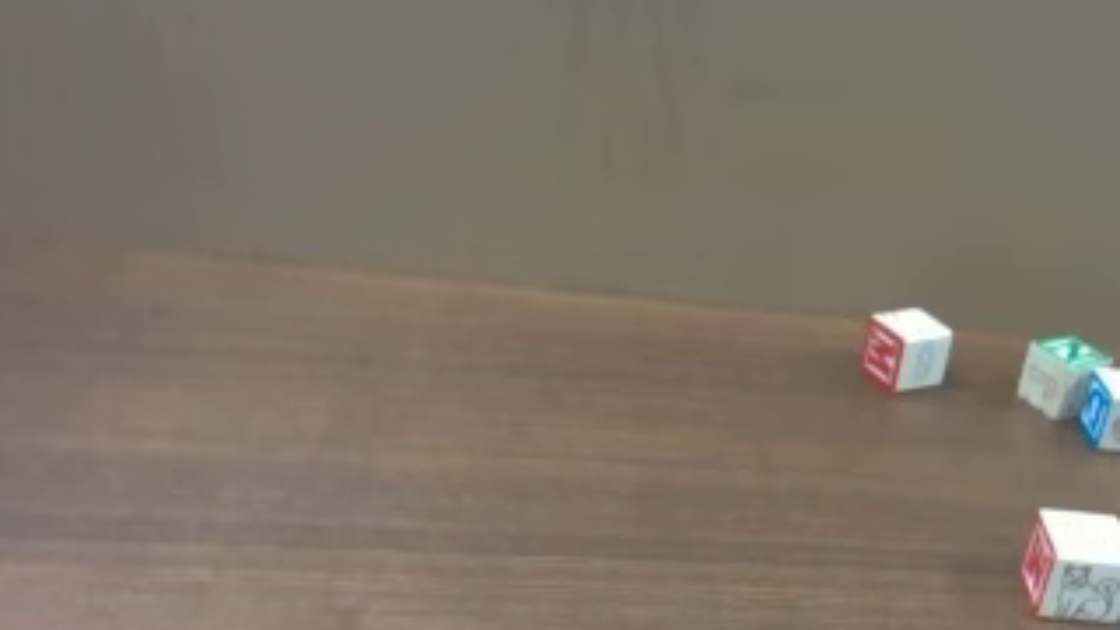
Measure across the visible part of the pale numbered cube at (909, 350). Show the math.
True size ≈ 4.4 cm
Opposite edges: (862, 350), (950, 350)
Size in the image = 950 - 862 = 88 px
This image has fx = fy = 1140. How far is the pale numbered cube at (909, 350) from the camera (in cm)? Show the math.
Distance from the camera = focal length * true size / size in the image = 1140 * 4.4 / 88 = 57.0 cm
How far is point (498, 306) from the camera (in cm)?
60.8
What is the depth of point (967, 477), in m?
0.51
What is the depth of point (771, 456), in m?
0.51
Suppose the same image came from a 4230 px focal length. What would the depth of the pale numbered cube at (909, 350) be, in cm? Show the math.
Distance from the camera = focal length * true size / size in the image = 4230 * 4.4 / 88 = 211.5 cm
